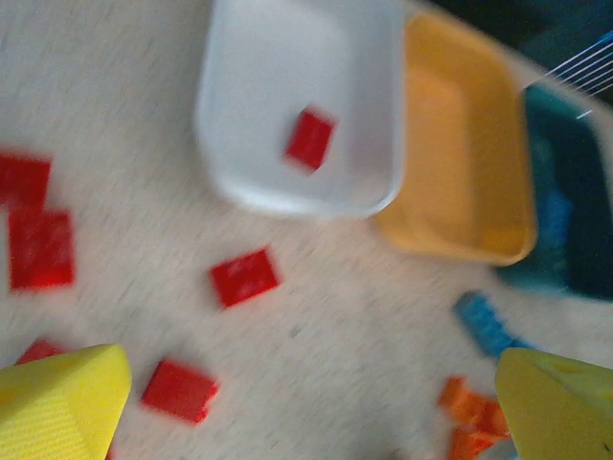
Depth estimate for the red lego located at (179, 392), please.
0.239 metres

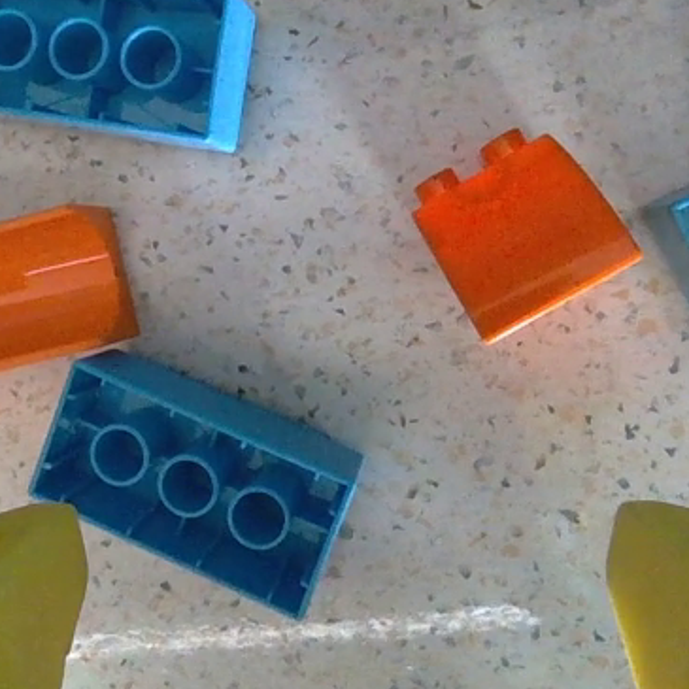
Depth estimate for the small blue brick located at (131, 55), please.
0.152 metres

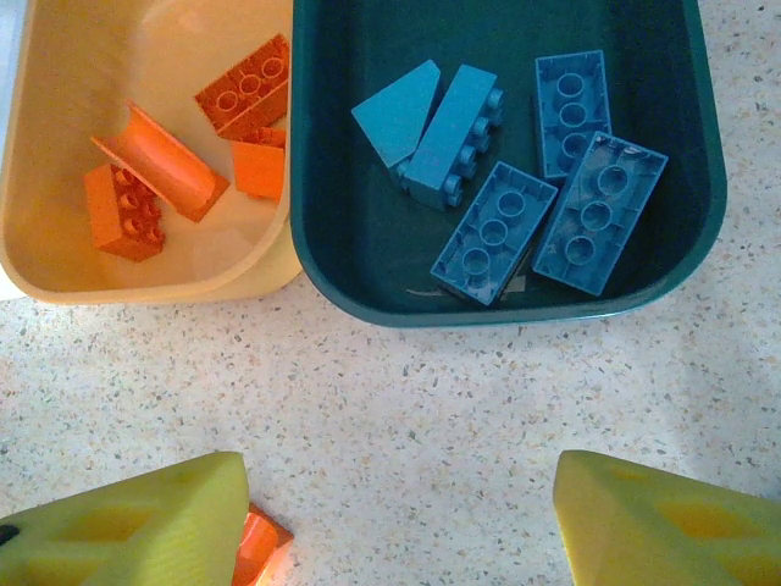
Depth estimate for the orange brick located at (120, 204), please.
0.266 metres

